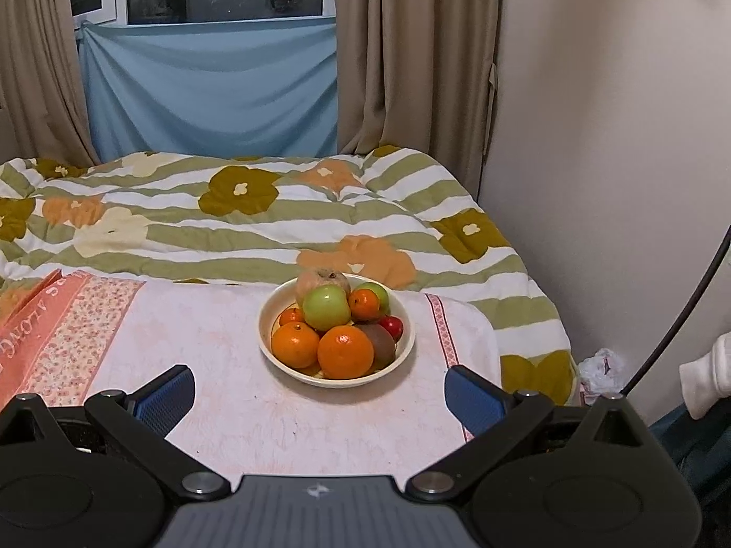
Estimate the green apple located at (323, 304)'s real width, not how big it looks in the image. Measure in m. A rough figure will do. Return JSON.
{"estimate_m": 0.05}
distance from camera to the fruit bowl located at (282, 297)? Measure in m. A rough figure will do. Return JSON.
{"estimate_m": 0.53}
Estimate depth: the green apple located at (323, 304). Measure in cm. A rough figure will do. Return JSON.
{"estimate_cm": 44}
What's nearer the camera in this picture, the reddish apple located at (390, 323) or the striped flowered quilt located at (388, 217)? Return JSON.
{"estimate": "reddish apple"}
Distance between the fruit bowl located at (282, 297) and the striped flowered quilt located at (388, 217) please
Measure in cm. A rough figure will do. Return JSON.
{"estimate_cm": 60}
